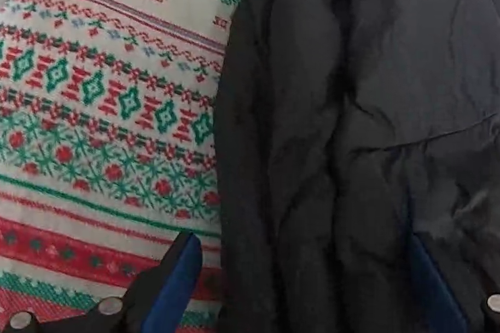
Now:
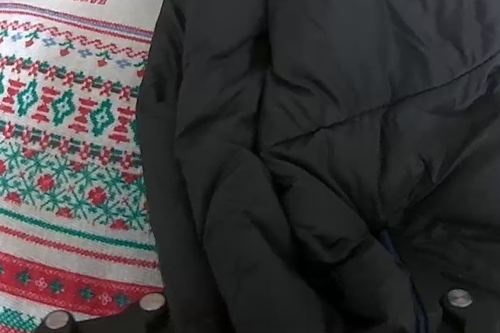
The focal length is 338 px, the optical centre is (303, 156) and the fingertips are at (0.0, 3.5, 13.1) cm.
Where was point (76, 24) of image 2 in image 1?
[137, 19]
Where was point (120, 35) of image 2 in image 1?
[179, 38]
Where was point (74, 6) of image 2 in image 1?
out of view
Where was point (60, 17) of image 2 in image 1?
[120, 8]
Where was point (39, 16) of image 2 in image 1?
[99, 3]
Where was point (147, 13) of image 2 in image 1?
[201, 19]
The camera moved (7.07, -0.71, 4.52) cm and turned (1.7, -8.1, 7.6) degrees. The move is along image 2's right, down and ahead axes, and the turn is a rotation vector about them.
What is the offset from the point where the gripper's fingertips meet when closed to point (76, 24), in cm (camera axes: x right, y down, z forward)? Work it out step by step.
Match in image 1: (137, 19)
Lens distortion: too large to triangulate
Estimated depth ≈ 13.2 cm
Right of the camera ≈ -11.4 cm
Down from the camera ≈ -6.6 cm
Offset = (right, down, depth) − fingertips = (-11.4, -6.6, 13.2) − (0.0, 3.5, 13.1) = (-11.4, -10.1, 0.1) cm
Between the fingers? no
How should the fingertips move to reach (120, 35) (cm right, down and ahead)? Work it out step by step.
Match in image 1: (179, 38)
Lens distortion: too large to triangulate
Estimated depth ≈ 14.0 cm
Right of the camera ≈ -9.0 cm
Down from the camera ≈ -5.9 cm
Offset = (right, down, depth) − fingertips = (-9.0, -5.9, 14.0) − (0.0, 3.5, 13.1) = (-9.0, -9.4, 0.9) cm
Between the fingers? no
